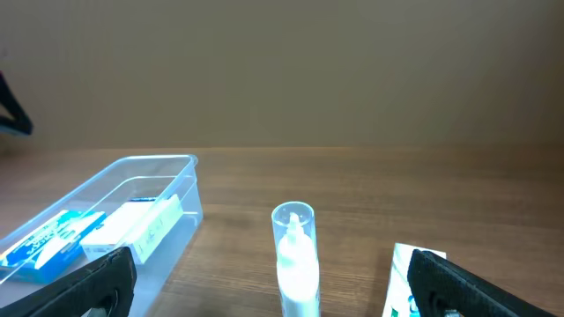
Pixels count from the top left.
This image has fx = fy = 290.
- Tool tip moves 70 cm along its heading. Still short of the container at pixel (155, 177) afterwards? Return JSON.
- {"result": false}
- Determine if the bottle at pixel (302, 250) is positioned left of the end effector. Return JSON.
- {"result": false}
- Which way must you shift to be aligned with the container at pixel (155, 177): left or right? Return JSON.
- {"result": "left"}
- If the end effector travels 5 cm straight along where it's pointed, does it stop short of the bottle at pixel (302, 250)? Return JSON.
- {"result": true}
